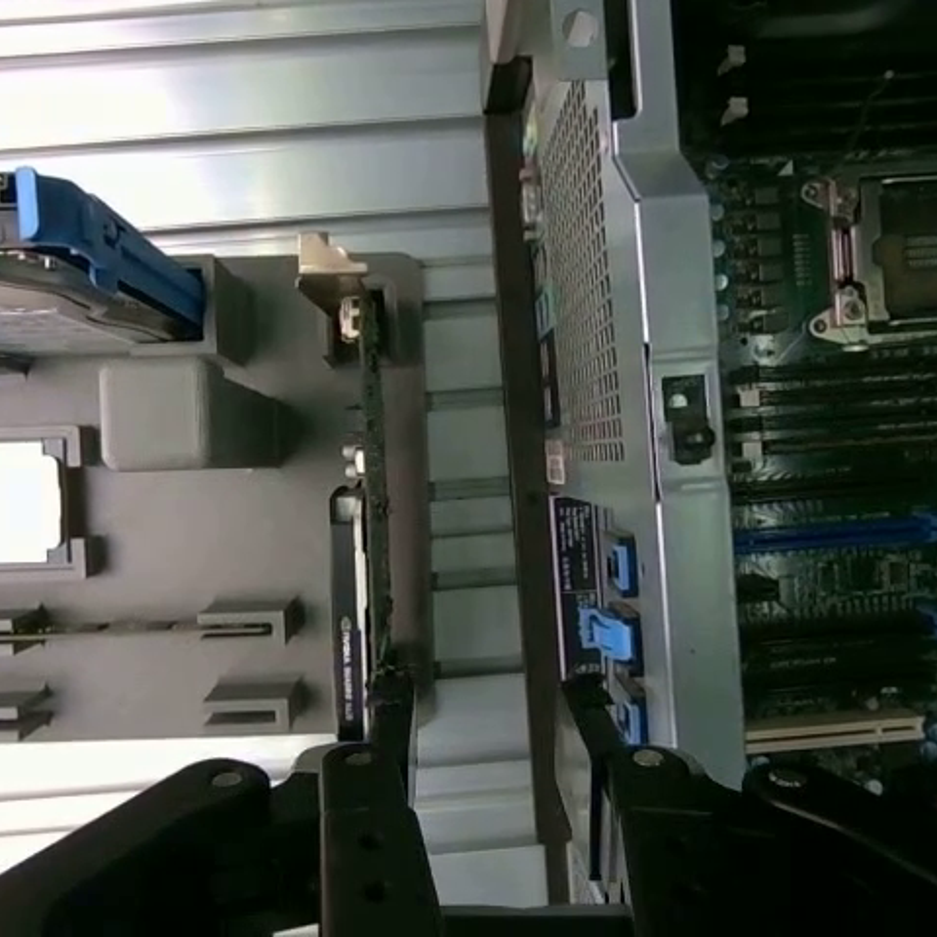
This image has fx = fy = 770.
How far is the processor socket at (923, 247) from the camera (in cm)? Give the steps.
Physical size ≈ 7.3 cm
Opposite edges: (918, 165), (929, 341)
Size in pixels = √((929 - 918)² + (341 - 165)²) = 176 px
Distance from the camera = focal length × physical size / size in pixels = 770 × 7.3 / 176 = 31.9 cm
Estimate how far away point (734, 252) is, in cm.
31.5
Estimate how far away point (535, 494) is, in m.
0.322
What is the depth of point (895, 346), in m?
0.317
